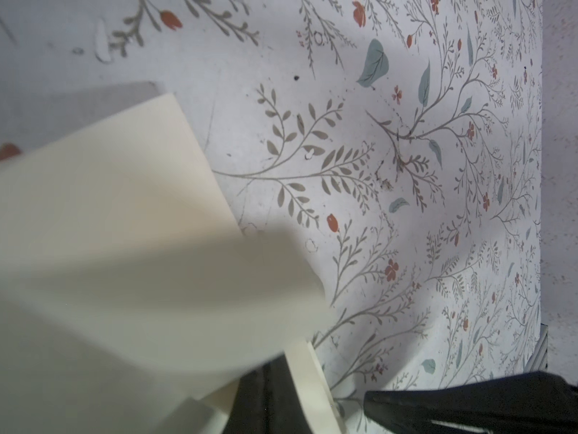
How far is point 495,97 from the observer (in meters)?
0.278

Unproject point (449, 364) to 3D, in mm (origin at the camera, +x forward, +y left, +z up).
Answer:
(226, -138, -119)

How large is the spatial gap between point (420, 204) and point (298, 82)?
12.5 centimetres

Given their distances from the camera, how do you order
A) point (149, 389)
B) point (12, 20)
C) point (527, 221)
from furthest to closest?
point (527, 221) > point (149, 389) > point (12, 20)

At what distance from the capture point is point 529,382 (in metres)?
0.115

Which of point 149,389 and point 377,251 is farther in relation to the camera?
point 377,251

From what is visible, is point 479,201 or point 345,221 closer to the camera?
point 345,221

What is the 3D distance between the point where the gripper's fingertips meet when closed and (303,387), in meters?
0.036

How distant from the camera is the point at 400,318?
17.1 cm

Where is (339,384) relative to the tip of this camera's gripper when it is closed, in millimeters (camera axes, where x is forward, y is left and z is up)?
(40, -37, -34)

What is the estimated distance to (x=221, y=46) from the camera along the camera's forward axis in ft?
0.279

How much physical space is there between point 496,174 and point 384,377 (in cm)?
25.4

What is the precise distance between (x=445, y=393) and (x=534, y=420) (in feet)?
0.090

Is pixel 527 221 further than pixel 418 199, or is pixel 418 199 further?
pixel 527 221

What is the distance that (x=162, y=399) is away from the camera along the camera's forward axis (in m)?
0.075

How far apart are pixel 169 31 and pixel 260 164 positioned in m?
0.050

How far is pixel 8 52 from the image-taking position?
5.1 centimetres

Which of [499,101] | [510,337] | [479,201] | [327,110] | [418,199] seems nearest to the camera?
[327,110]

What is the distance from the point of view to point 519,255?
0.362m

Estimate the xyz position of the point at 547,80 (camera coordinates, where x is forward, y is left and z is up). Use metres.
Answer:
(0.451, -0.428, 0.212)

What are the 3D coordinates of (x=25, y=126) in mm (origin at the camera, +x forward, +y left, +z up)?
(54, 65, 21)

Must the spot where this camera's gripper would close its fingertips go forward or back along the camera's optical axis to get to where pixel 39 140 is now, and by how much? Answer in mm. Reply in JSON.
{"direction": "back", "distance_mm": 39}

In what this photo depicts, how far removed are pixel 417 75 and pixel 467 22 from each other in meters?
0.107

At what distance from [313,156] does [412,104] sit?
102 mm

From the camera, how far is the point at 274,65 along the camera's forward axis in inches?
3.93

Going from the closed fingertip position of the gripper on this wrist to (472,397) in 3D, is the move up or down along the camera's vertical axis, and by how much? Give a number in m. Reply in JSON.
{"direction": "down", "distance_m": 0.024}

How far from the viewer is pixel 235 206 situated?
0.091 metres
